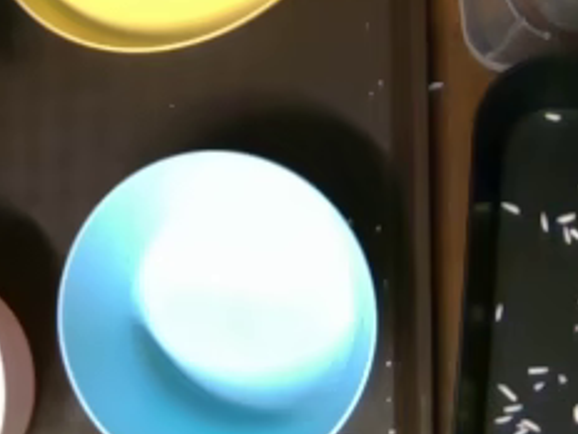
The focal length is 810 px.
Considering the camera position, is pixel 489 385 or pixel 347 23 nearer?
pixel 489 385

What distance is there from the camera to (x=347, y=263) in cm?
31.8

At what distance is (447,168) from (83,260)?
0.14 metres

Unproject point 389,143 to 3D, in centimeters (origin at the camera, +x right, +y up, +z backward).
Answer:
(3.7, 2.9, -33.2)

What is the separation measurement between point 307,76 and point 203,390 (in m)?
0.14

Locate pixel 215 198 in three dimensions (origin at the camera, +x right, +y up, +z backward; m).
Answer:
(-0.031, 0.008, -0.326)

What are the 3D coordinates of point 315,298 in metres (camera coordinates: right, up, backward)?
(0.008, -0.032, -0.326)

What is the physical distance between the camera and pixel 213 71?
1.152 feet

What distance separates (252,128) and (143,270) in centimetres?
7.5

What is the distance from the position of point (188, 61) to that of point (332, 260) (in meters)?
0.11

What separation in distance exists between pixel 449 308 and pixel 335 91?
0.315 feet

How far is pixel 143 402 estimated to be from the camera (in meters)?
0.32

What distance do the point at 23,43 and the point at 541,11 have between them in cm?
22.5

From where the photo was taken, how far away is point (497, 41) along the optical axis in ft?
1.07

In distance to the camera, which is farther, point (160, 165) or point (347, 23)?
point (347, 23)

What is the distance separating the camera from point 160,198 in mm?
319

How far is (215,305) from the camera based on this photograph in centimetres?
33.5

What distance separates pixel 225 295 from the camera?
33.5 centimetres

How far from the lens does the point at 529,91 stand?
1.044 feet

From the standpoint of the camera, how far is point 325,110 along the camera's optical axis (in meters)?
0.34
